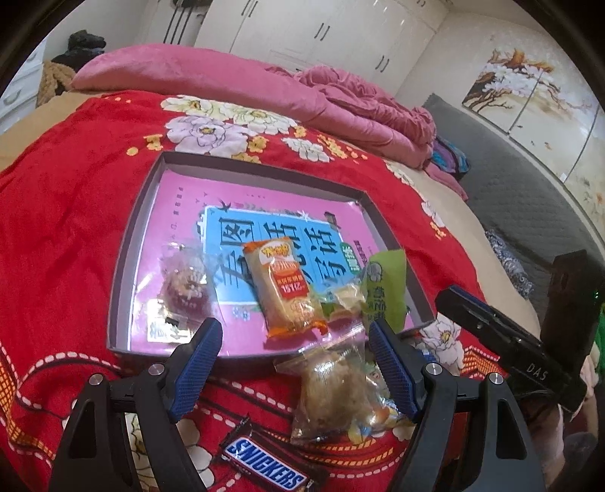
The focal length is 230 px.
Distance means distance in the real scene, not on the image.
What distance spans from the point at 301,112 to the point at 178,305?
61.3 centimetres

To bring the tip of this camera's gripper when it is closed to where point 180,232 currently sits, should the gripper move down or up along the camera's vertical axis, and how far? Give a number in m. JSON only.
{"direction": "up", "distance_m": 0.060}

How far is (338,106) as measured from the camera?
612 millimetres

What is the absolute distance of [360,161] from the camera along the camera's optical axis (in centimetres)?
50.6

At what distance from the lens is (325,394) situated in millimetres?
125

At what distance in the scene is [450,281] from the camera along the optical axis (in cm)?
35.0

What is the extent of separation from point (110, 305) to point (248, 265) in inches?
4.68

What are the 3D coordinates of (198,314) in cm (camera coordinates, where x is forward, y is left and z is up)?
(14.9, 6.9, -3.8)

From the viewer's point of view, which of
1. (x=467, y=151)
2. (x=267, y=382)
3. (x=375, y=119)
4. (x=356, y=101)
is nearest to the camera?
(x=267, y=382)

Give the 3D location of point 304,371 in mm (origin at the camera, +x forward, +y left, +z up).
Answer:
(134, -4, -70)

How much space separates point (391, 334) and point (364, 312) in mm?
104

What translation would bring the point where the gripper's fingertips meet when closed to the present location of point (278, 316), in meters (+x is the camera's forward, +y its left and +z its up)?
(0.039, 0.014, -0.007)

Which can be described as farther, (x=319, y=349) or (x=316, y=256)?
(x=316, y=256)

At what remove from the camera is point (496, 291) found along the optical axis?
50.0 centimetres

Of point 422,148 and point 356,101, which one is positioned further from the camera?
point 422,148

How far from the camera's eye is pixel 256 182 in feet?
0.944

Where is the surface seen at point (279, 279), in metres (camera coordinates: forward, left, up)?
(0.183, 0.015, -0.016)

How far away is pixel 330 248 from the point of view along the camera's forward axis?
275 millimetres

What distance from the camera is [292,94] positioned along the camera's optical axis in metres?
0.547

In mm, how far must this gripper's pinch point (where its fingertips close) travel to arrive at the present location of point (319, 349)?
31

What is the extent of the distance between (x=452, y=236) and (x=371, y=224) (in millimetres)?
292

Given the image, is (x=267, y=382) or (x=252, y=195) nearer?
(x=267, y=382)

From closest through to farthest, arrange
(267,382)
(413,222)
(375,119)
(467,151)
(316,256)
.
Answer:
(267,382) < (316,256) < (413,222) < (375,119) < (467,151)

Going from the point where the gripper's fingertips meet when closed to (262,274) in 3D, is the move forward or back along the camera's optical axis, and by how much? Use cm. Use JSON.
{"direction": "forward", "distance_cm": 5.4}

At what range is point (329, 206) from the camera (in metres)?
0.329

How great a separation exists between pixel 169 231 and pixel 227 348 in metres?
0.119

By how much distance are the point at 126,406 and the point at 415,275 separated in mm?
298
